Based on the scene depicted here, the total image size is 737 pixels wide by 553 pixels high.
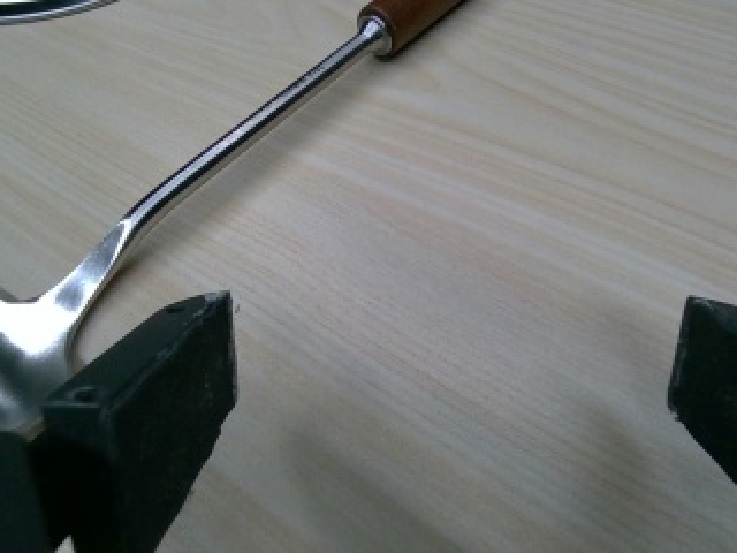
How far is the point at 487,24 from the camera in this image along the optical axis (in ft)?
0.601

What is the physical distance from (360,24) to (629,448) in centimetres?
14.9

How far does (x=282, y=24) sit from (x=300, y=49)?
0.72 inches

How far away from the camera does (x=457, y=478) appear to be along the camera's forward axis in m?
0.102

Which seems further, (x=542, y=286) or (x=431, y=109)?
(x=431, y=109)

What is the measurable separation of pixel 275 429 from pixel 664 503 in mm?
82

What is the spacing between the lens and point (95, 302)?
0.428ft

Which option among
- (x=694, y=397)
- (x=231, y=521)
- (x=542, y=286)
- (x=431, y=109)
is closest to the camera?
(x=694, y=397)

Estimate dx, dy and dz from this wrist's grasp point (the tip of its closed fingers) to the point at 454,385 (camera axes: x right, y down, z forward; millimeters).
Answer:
(3, 18, 1)

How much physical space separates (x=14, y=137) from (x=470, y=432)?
166mm

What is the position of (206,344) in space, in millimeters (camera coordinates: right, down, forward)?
(-25, 10, 79)

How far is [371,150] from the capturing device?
15.2cm

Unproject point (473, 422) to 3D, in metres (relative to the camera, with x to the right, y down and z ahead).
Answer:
(0.023, 0.032, 0.108)

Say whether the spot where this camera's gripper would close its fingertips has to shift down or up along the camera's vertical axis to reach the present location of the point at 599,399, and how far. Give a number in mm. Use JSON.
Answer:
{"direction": "down", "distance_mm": 21}

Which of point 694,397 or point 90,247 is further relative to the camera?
point 90,247

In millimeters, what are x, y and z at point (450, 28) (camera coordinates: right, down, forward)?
(30, -92, 183)

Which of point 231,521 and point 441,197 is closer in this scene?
point 231,521

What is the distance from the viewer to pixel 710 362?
0.075 m

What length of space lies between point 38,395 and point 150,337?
6.6 centimetres

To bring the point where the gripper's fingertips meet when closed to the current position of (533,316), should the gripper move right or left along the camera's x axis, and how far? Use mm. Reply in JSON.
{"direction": "right", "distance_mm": 24}

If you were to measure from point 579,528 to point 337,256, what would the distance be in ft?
0.271

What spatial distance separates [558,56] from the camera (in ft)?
0.560

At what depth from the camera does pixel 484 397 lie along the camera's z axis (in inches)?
4.34

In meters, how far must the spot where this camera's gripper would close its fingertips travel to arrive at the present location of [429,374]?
0.016

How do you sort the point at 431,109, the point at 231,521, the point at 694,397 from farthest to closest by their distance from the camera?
the point at 431,109 → the point at 231,521 → the point at 694,397

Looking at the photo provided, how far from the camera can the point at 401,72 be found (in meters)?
0.171

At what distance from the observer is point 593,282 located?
123mm
